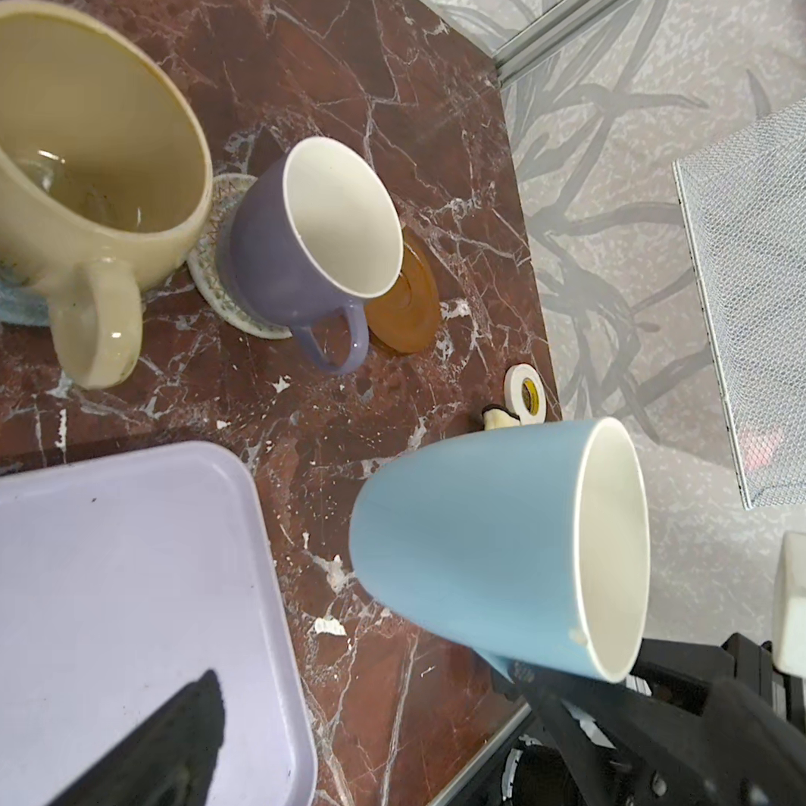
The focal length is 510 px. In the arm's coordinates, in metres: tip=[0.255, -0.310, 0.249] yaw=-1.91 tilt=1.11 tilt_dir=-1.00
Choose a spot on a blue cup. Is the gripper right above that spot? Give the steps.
Blue cup: pixel (497, 532)
Where the gripper would land: (58, 649)
Gap right in the image ~ 0.056 m
Gap up in the image ~ 0.038 m
Image right, in the arm's axes = (cos(yaw), sin(yaw)) = (cos(-1.91), sin(-1.91)) = (-0.333, -0.943)
Image up, in the arm's axes = (-sin(yaw), cos(yaw)) = (0.943, -0.333)
Move = gap right * image right + gap up * image up = 0.056 * (-0.333, -0.943) + 0.038 * (0.943, -0.333) = (0.017, -0.065) m
Target = tip + move = (0.255, -0.310) + (0.017, -0.065) = (0.272, -0.375) m
Distance to move = sqrt(0.017**2 + (-0.065)**2) = 0.067 m
Lined up (within 0.02 m)? 0.067 >= 0.02, so no
